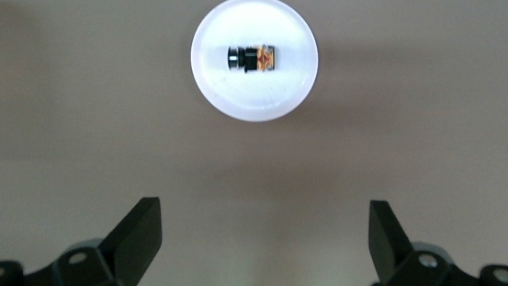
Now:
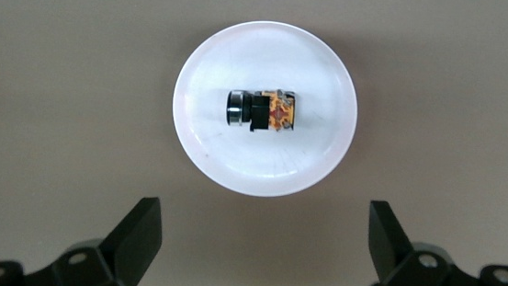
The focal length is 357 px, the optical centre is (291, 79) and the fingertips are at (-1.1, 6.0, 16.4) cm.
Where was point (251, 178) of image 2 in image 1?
[248, 110]
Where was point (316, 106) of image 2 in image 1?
[290, 55]
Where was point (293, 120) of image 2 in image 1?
[274, 64]
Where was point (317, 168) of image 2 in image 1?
[293, 100]
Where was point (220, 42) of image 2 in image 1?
[221, 13]
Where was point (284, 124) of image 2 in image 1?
[267, 67]
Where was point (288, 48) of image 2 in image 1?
[269, 15]
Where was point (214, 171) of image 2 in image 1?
[222, 105]
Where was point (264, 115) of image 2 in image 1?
[254, 60]
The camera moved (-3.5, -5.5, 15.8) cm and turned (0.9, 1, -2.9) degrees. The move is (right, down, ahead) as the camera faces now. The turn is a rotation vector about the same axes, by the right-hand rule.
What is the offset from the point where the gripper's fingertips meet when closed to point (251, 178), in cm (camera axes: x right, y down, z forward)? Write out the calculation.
In image 1: (248, 110)
Lens distortion: small
Without the rotation = (248, 110) rotated by (-0.9, -1, 2.9) degrees = (240, 113)
Shift in y = 113 − 178 = -65 px
Pixels from centre = 113 − 79 = 34 px
Depth = (focal length × move down − pixels from centre × move ahead) ÷ shift = (357 × (-5.5) − 34 × 15.8) ÷ (-65) = (-1963.5 − 537.2) ÷ (-65) = -2500.7 ÷ (-65) = 38.5 cm
Right of the camera = (x − centre x) × depth ÷ focal length = (251 − 291) × 38.5 ÷ 357 = -4.3 cm
Down from the camera = (y − centre y) × depth ÷ focal length = (178 − 79) × 38.5 ÷ 357 = 10.7 cm
From the fingertips = (right, down, depth) − fingertips = (-4.3, 10.7, 38.5) − (-1.1, 6.0, 16.4) = (-3.2, 4.7, 22.1) cm
Would the fingertips close on that exact spot? no
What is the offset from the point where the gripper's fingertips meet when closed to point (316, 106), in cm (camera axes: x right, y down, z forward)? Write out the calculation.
In image 1: (290, 55)
Lens distortion: small
Without the rotation = (290, 55) rotated by (-0.9, -1, 2.9) degrees = (285, 60)
Shift in y = 60 − 106 = -46 px
Pixels from centre = 60 − 79 = -19 px
Depth = (focal length × move down − pixels from centre × move ahead) ÷ shift = (357 × (-5.5) − (-19) × 15.8) ÷ (-46) = (-1963.5 − (-300.2)) ÷ (-46) = -1663.3 ÷ (-46) = 36.2 cm
Right of the camera = (x − centre x) × depth ÷ focal length = (316 − 291) × 36.2 ÷ 357 = 2.5 cm
Down from the camera = (y − centre y) × depth ÷ focal length = (106 − 79) × 36.2 ÷ 357 = 2.7 cm
From the fingertips = (right, down, depth) − fingertips = (2.5, 2.7, 36.2) − (-1.1, 6.0, 16.4) = (3.6, -3.3, 19.8) cm
Would the fingertips close on that exact spot? no
